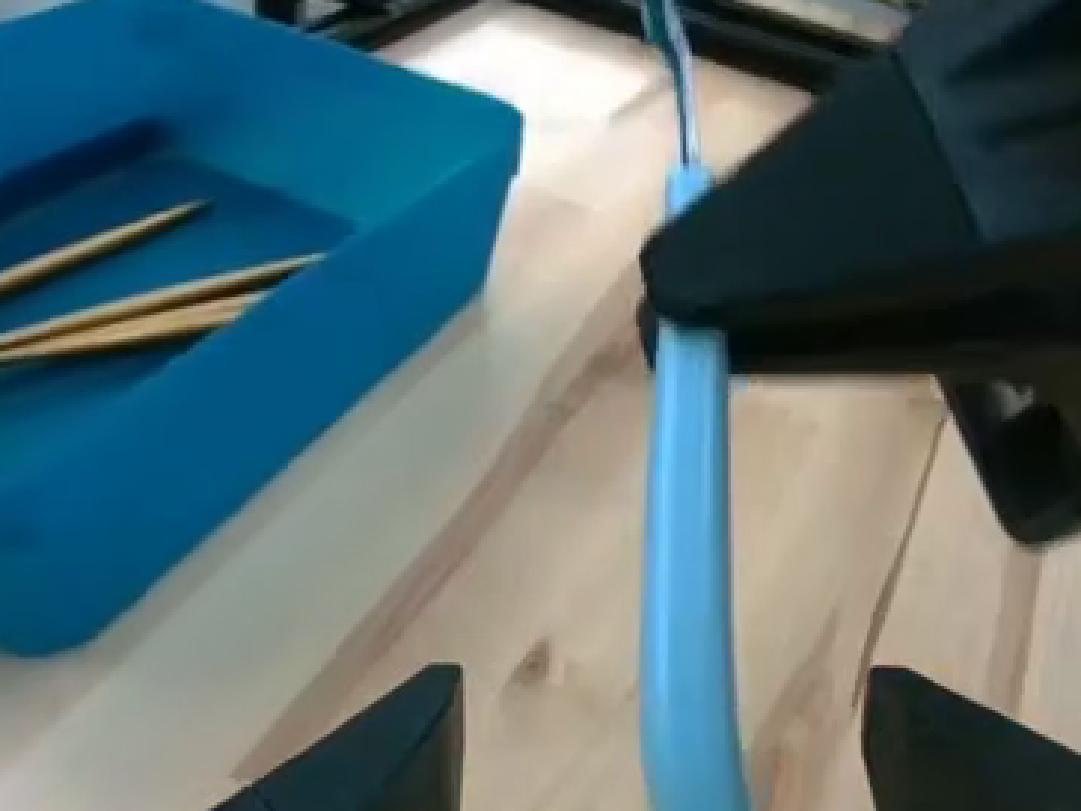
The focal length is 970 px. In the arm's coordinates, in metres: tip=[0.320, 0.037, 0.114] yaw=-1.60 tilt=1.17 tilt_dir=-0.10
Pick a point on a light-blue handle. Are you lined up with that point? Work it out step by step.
Light-blue handle: at (684, 530)
Where the gripper would land if lowered vertically: (670, 705)
Gap right in the image ≈ -0.002 m
Gap up in the image ≈ 0.008 m
Image right, in the arm's axes = (cos(yaw), sin(yaw)) = (cos(-1.60), sin(-1.60)) = (-0.029, -1.000)
Image up, in the arm's axes = (-sin(yaw), cos(yaw)) = (1.000, -0.029)
Move = gap right × image right + gap up × image up = -0.002 × (-0.029, -1.000) + 0.008 × (1.000, -0.029) = (0.008, 0.002) m
Goal = tip + move = (0.320, 0.037) + (0.008, 0.002) = (0.328, 0.039) m
Distance to move = √(0.008² + 0.002²) = 0.008 m
Lined up (within 0.02 m)? 0.008 < 0.02, so yes
